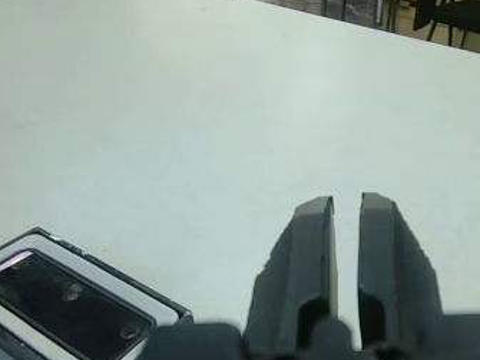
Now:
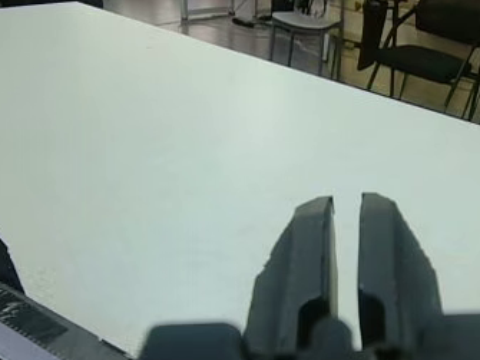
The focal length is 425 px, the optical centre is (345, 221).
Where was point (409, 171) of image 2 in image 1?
[477, 126]
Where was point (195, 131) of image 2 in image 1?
[250, 92]
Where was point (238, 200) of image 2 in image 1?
[295, 160]
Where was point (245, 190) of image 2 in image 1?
[302, 149]
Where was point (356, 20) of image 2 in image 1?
out of view
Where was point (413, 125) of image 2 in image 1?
out of view
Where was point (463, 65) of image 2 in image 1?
out of view
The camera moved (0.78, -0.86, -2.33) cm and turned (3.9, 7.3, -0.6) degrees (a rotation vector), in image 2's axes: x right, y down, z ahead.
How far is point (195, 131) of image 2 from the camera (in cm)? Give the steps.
In image 1: (250, 92)
Lens distortion: small
Corrected for the turn = (250, 92) rotated by (-3.9, -7.3, 0.6) degrees = (195, 118)
Parallax in y = 118 - 131 = -13 px
Pixels from centre = 118 - 221 = -103 px
Depth = (focal length · move down - pixels from centre · move ahead) / parallax = (425 · (-0.86) - (-103) · (-2.33)) / (-13) = (-365.5 - 239.99) / (-13) = -605.49 / (-13) = 46.6 cm
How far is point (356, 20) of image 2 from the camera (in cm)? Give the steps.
In image 1: out of view, so can't triangulate
Estimated depth ≈ 277.7 cm
